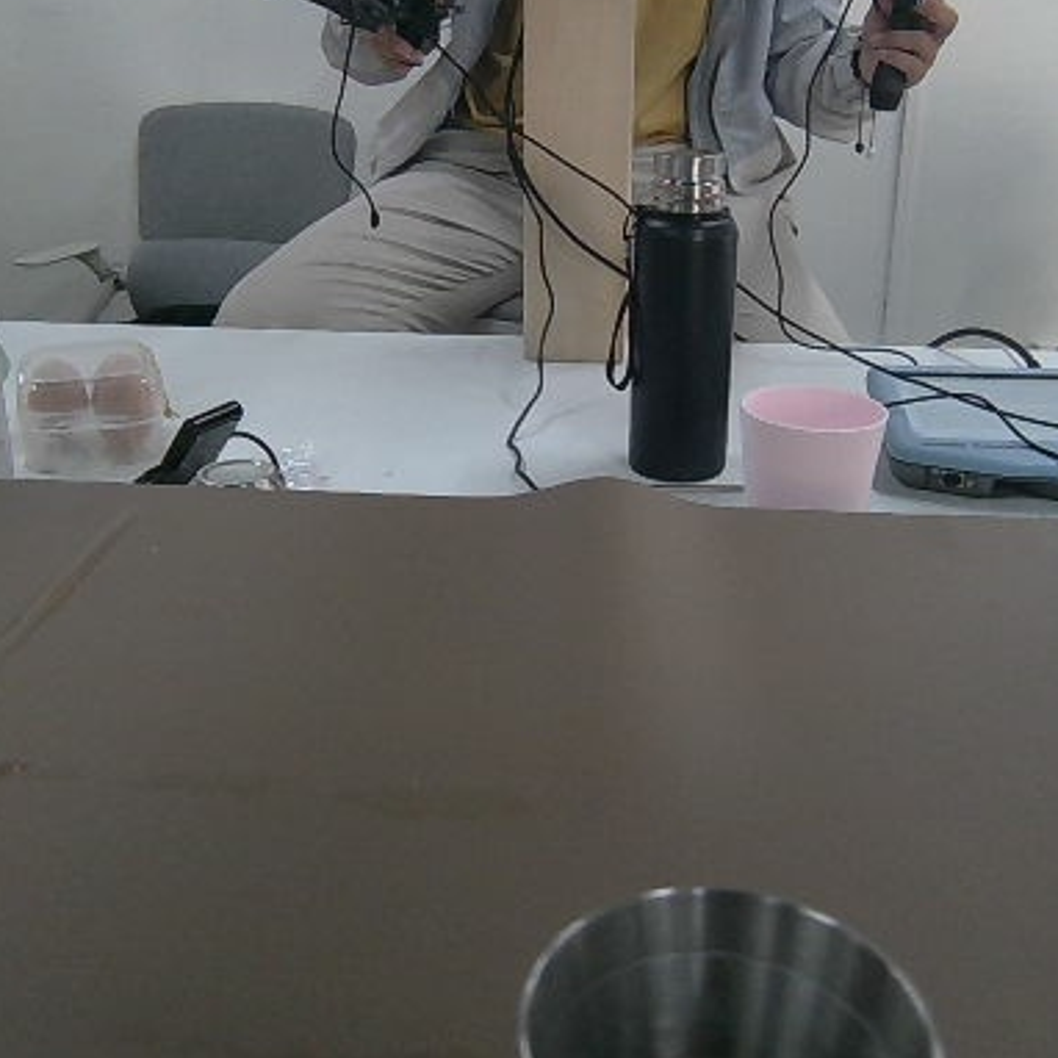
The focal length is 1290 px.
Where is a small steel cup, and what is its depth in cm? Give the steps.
Location: (685, 987)
Endpoints: (524, 987), (912, 987)
Size in pixels = 912 - 524 = 388 px
Actual size ≈ 9.3 cm
Depth = focal length * actual size / size in pixels = 1290 * 9.3 / 388 = 30.9 cm
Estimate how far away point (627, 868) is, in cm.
35.0
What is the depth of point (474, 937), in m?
0.324
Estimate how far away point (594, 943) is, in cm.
32.2
